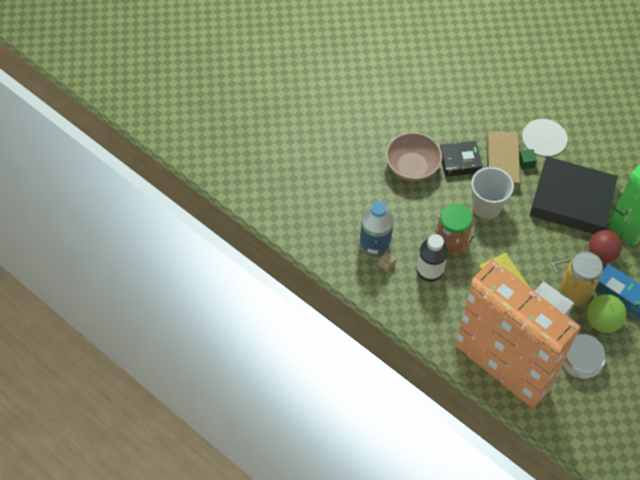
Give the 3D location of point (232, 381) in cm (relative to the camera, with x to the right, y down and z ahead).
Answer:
(-18.9, 30.6, 248.0)

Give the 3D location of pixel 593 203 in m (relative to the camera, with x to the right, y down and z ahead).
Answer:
(0.572, -0.076, 2.397)

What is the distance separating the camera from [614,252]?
232.1cm

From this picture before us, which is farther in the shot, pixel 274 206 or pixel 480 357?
pixel 274 206

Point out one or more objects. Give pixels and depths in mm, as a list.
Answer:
- jar (581, 278): 2223 mm
- cup (490, 191): 2433 mm

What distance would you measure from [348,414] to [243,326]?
0.26 meters

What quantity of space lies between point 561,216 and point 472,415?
0.88 meters

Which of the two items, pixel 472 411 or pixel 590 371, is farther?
pixel 472 411

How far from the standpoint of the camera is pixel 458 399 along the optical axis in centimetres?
311.0

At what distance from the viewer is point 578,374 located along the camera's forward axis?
87.49 inches

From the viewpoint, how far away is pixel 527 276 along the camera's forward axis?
2.35m

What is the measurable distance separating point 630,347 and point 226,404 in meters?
0.93

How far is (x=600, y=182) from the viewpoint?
7.950 ft

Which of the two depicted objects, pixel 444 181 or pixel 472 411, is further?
pixel 472 411

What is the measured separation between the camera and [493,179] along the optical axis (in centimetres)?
240.3

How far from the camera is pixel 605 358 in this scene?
2225 mm

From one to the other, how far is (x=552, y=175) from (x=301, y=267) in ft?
1.87

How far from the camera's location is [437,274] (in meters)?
2.32
